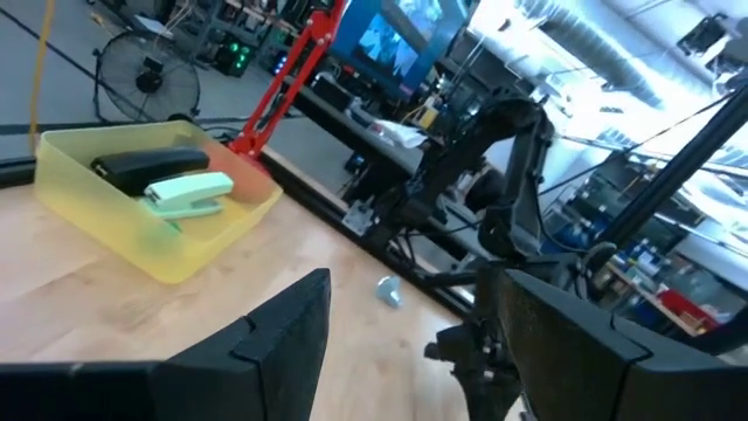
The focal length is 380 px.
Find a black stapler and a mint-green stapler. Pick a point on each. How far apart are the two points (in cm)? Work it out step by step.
Black stapler: at (136, 168), depth: about 44.5 cm
Mint-green stapler: at (180, 198), depth: about 46.8 cm
Gap across the image: about 5.3 cm
Depth gap = 46.8 - 44.5 = 2.3 cm
Straight-line distance = sqrt(gap across the image^2 + depth gap^2) = sqrt(5.3^2 + 2.3^2) = 5.8 cm
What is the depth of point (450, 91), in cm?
470.6
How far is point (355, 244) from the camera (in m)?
0.774
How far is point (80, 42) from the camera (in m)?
3.094
